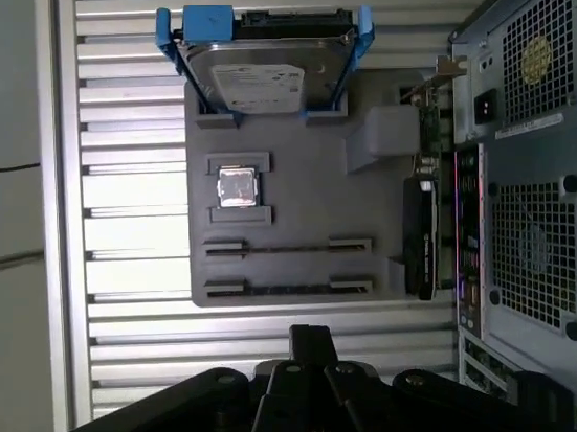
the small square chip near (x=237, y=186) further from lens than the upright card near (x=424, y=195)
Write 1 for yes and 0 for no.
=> 1
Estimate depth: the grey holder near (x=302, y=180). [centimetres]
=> 37 centimetres.
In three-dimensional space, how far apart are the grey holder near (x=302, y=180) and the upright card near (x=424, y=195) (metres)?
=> 0.11 metres.
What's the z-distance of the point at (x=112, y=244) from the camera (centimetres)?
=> 37 centimetres.
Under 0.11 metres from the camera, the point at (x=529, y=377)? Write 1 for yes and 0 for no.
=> 0
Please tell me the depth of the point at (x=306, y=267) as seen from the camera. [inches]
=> 15 inches.
